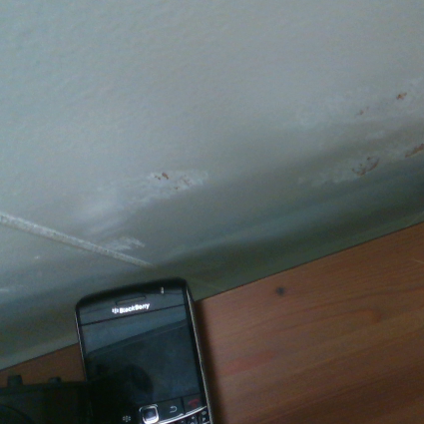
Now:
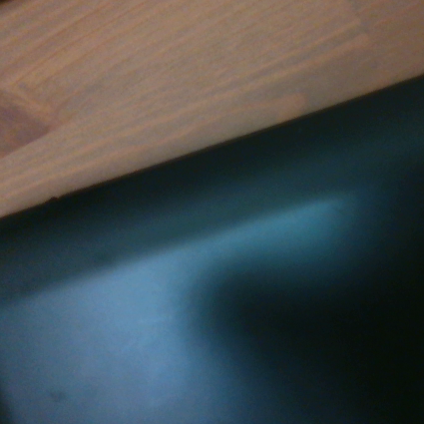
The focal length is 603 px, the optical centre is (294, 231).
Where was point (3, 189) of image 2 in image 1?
out of view
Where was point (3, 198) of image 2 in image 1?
out of view
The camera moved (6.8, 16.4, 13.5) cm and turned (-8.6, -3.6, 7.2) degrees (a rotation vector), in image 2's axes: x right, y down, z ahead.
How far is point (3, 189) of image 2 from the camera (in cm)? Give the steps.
Match in image 1: out of view, so can't triangulate
Estimated depth: about 18.9 cm
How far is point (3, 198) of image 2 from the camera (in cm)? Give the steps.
Match in image 1: out of view, so can't triangulate
Estimated depth: about 18.9 cm
